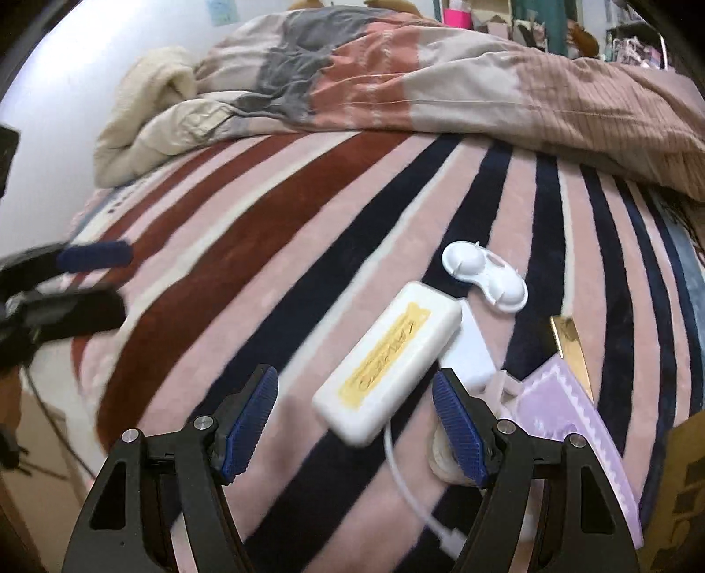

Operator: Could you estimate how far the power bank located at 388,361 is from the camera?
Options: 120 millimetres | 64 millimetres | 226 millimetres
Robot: 120 millimetres
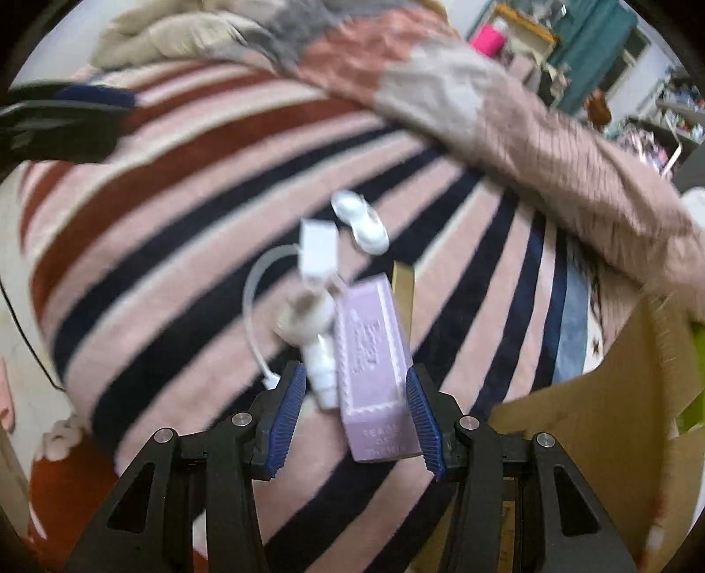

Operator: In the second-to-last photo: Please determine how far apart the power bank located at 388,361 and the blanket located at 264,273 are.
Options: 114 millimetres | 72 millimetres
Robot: 114 millimetres
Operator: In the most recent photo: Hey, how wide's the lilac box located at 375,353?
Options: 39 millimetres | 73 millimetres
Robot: 39 millimetres
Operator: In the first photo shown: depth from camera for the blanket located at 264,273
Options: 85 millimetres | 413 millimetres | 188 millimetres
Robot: 188 millimetres
